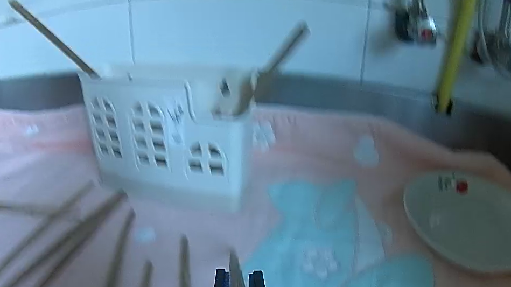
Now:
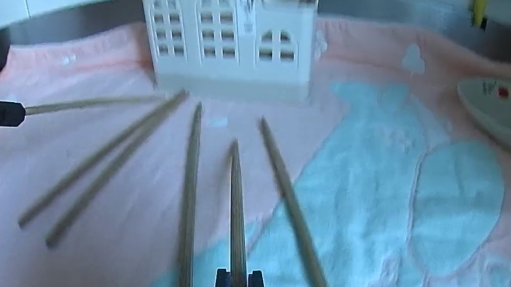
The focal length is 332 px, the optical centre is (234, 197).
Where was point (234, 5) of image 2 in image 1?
[163, 115]
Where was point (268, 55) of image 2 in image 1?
[198, 166]
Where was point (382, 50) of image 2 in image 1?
[332, 143]
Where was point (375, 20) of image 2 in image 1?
[327, 111]
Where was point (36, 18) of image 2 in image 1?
[4, 81]
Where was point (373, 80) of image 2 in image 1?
[318, 178]
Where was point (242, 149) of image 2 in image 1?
[155, 276]
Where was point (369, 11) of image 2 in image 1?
[321, 101]
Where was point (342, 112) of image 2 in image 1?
[271, 226]
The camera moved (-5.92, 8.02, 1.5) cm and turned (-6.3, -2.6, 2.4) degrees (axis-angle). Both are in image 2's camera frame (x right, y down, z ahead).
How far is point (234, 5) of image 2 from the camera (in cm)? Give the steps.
Match in image 1: (163, 115)
Lens distortion: too large to triangulate
Depth by eye ≈ 29.0 cm
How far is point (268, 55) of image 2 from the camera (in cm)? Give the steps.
Match in image 1: (198, 166)
Lens distortion: too large to triangulate
Depth by eye ≈ 31.9 cm
